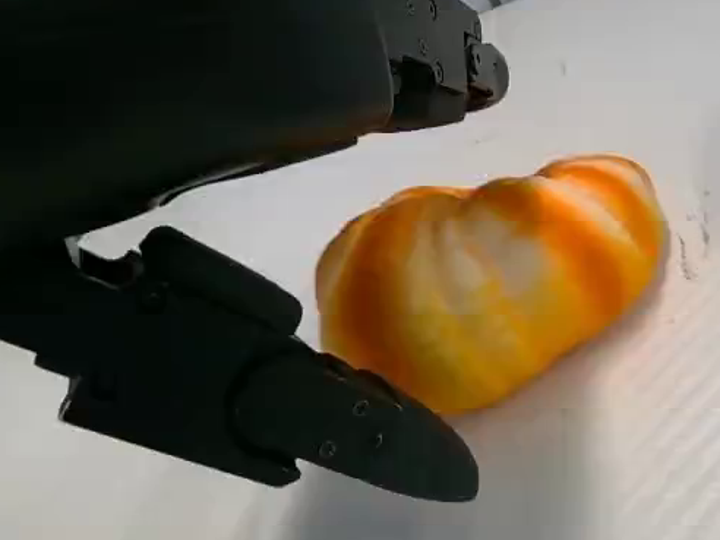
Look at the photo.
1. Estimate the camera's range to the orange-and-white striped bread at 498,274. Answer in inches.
5.4 inches
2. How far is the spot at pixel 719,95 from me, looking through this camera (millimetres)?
200 millimetres
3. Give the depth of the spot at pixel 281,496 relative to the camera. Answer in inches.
6.7 inches
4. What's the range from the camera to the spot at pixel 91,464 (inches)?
9.5 inches
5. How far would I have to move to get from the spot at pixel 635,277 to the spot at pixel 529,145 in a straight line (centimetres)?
11.8 centimetres
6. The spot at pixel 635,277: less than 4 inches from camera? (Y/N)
N
